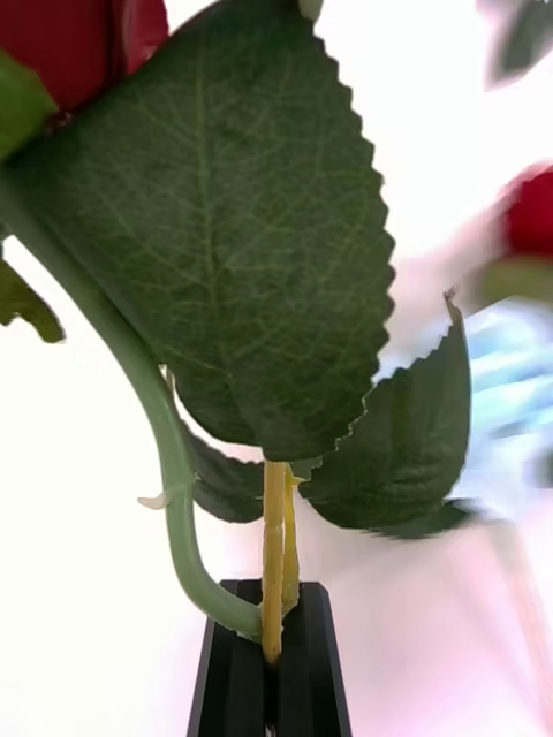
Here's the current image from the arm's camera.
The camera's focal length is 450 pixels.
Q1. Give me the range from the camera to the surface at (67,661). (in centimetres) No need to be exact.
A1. Roughly 24 centimetres.

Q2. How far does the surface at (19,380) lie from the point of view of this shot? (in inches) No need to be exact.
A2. 10 inches from the camera.

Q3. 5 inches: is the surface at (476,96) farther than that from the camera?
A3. Yes.

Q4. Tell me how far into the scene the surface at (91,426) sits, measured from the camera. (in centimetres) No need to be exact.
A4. Around 25 centimetres.

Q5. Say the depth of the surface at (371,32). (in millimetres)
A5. Roughly 308 millimetres from the viewpoint.

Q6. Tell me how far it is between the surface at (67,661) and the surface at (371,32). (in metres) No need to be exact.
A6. Somewhere around 0.44 metres.

